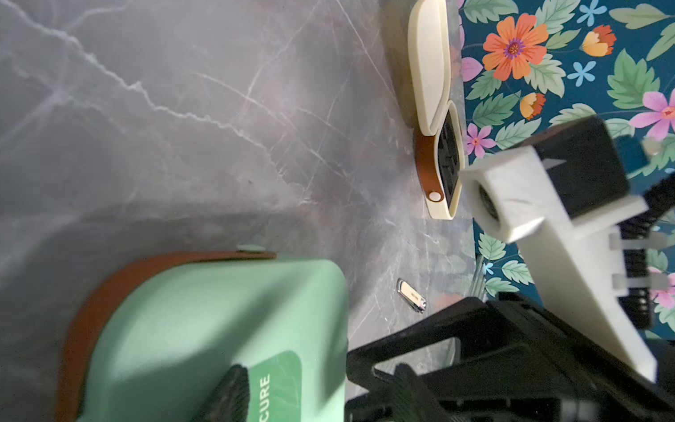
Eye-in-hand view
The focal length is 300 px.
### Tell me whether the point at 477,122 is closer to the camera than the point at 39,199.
No.

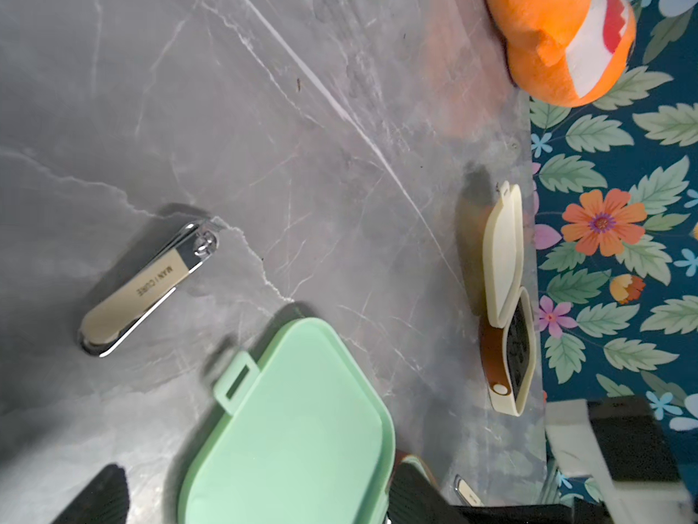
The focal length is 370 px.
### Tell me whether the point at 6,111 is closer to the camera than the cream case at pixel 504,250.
Yes.

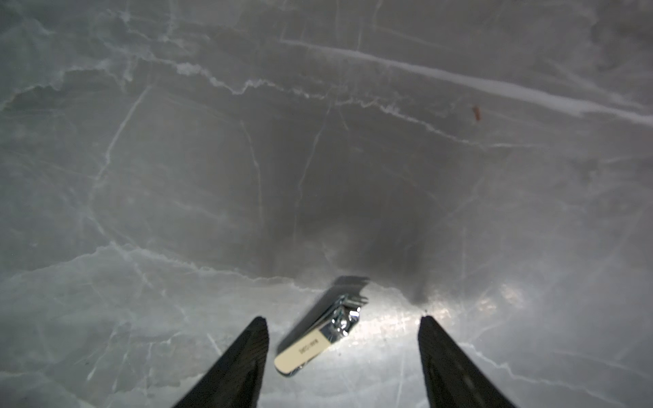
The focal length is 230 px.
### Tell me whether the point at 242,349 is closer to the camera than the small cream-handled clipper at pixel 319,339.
Yes.

